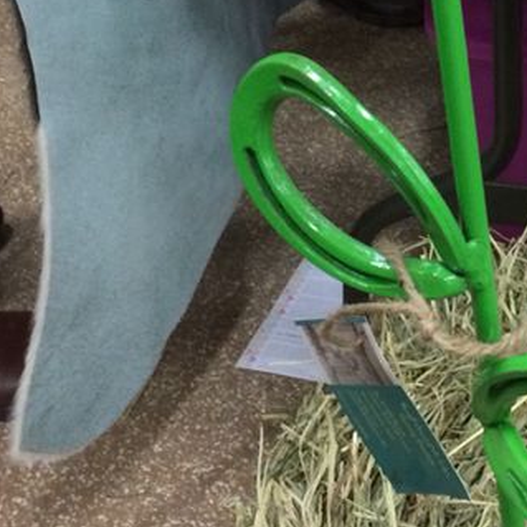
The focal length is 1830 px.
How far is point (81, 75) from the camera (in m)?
0.938
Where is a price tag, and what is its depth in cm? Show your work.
Position in the image: (384, 412)
Opposite edges: (321, 322), (455, 499)
Span in the image = sqrt((455 - 321)^2 + (499 - 322)^2) = 222 px
True span: about 8.3 cm
Depth = focal length * true span / span in the image = 1830 * 8.3 / 222 = 68.4 cm
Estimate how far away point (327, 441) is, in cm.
90.0
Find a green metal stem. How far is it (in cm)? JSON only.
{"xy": [468, 161], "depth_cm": 66.2}
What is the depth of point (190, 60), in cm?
101.4
